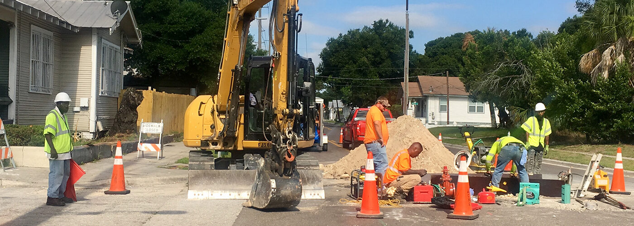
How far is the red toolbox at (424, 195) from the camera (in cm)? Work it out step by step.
Opposite edges: (413, 193), (433, 193)
Actual size ≈ 33.5 cm
Apparent size = 433 − 413 = 20 px
Focal length ≈ 630 px
Depth = focal length × actual size / apparent size = 630 × 33.5 / 20 = 1055.2 cm
